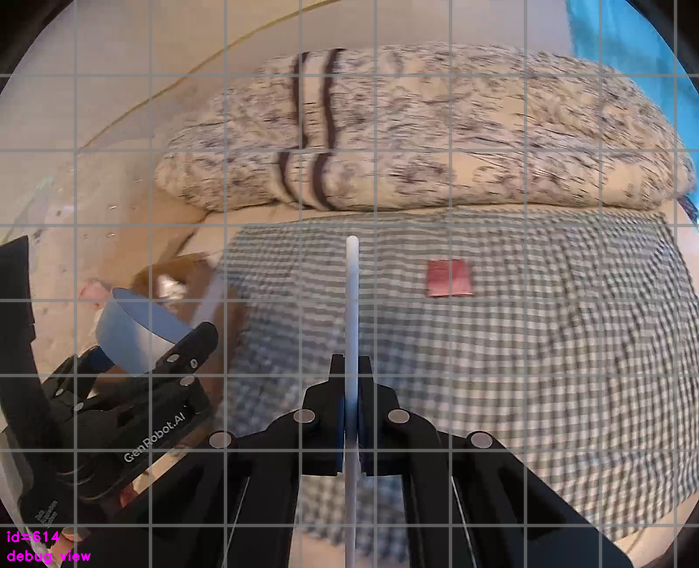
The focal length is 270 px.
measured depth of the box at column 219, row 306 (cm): 38
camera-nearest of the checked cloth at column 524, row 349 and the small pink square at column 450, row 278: checked cloth
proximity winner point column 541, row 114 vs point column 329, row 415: point column 329, row 415
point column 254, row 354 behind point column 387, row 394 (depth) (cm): 30
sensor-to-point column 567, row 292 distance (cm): 29
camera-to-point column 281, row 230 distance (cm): 57
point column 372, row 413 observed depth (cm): 8
